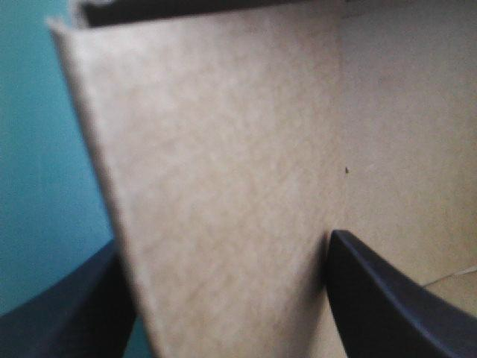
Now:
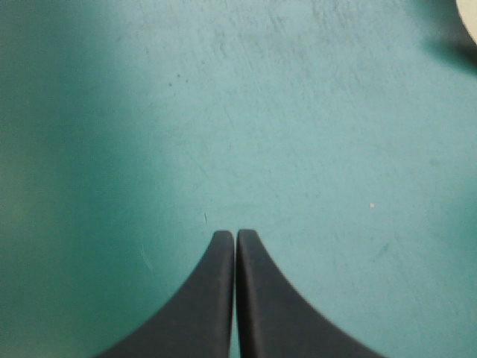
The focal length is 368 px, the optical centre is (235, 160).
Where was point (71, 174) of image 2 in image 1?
out of view
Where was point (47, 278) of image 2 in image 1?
out of view
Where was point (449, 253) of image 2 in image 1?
out of view
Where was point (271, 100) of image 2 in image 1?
out of view
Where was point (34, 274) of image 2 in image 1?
out of view
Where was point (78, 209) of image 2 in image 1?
out of view
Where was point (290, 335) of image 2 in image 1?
on the gripper
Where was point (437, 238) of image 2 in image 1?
out of view
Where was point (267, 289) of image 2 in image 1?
on the gripper
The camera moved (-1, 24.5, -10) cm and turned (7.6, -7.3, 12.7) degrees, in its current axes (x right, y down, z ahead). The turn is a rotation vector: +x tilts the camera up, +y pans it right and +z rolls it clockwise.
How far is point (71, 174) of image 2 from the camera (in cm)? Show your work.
Same point in image 1: out of view, so can't triangulate
Depth by eye ≈ 28.8 cm
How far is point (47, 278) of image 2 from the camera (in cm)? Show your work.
Same point in image 1: out of view, so can't triangulate
Depth by eye ≈ 25.4 cm
